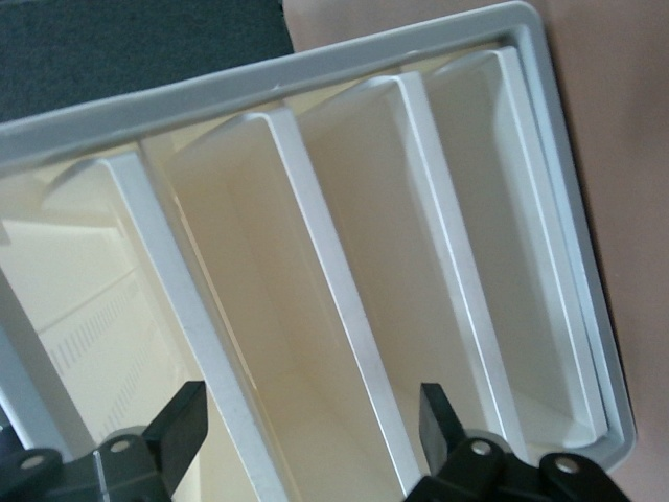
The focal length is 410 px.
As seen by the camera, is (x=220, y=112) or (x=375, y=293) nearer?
(x=220, y=112)

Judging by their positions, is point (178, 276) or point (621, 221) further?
point (621, 221)

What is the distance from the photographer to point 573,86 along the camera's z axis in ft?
0.715

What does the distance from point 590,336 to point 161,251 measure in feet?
0.811

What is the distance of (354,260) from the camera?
23.9cm

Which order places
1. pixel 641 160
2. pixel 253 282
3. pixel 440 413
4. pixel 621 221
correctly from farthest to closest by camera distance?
pixel 253 282 > pixel 621 221 > pixel 641 160 > pixel 440 413

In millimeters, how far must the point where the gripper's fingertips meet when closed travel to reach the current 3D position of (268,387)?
344

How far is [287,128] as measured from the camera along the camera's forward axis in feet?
0.580

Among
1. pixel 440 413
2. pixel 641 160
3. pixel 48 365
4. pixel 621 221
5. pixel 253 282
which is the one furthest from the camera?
pixel 253 282

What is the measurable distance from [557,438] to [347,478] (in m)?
0.152

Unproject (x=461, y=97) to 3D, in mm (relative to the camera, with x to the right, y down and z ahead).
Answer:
(68, -87, 222)

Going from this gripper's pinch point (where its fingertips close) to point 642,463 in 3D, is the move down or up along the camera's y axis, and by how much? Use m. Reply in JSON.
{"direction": "down", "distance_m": 0.075}

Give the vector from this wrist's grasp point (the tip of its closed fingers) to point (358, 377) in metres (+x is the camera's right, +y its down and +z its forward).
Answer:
(0.020, -0.002, 0.037)

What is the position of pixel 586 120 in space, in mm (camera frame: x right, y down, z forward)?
(135, -73, 218)

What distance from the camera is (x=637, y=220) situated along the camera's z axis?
212 millimetres

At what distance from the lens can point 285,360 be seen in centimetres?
51.0

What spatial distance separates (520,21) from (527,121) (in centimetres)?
5.1

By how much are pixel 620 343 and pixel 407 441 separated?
15.2 cm

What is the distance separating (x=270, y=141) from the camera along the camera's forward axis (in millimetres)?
179

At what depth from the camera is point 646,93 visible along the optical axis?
187 millimetres

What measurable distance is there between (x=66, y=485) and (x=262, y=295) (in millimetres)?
394

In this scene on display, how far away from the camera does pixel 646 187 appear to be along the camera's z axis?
0.662 feet

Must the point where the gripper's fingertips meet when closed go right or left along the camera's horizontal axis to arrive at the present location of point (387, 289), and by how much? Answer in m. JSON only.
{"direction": "right", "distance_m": 0.042}

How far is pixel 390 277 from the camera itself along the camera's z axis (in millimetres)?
251

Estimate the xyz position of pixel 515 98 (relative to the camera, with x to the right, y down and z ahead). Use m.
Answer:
(0.098, -0.086, 0.221)

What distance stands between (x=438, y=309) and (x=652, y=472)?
183 millimetres

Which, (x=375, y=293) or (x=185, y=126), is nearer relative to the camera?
(x=185, y=126)
